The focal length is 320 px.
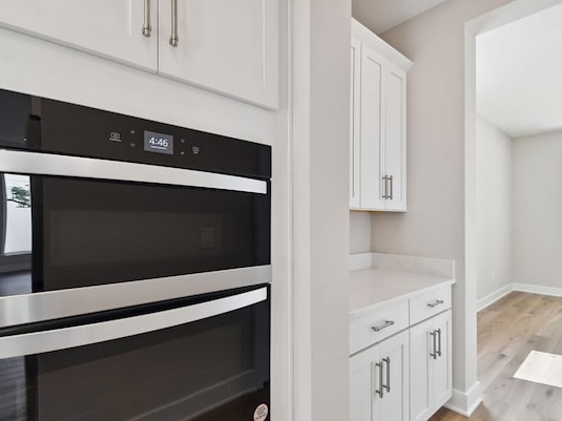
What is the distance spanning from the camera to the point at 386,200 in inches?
89.1

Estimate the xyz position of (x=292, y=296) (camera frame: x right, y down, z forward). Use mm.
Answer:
(35, 265, 993)

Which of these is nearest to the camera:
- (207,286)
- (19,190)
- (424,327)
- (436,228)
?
(19,190)

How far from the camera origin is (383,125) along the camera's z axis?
88.0 inches

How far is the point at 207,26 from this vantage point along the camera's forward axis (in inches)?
32.0

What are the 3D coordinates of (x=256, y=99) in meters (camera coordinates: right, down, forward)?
(-0.07, -0.32, 0.93)

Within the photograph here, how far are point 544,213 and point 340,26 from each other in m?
6.20

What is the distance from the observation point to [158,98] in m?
0.75

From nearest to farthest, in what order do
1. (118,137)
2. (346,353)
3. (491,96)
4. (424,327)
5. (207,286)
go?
(118,137), (207,286), (346,353), (424,327), (491,96)

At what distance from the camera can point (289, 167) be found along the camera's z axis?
1.00 m

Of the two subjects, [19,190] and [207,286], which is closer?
[19,190]

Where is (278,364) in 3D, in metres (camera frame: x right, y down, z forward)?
(-0.01, 0.47, 0.98)

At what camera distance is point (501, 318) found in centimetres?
427

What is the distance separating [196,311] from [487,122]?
562cm

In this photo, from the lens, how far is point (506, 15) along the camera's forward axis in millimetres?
2072

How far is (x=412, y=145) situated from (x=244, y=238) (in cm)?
198

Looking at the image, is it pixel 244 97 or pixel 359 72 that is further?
pixel 359 72

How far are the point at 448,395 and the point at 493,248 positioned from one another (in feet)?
12.1

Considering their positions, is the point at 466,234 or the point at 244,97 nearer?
the point at 244,97

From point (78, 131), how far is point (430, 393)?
87.6 inches

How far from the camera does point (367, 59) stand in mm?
2062

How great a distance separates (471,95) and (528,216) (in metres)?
4.65

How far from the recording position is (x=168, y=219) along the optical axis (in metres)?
0.76
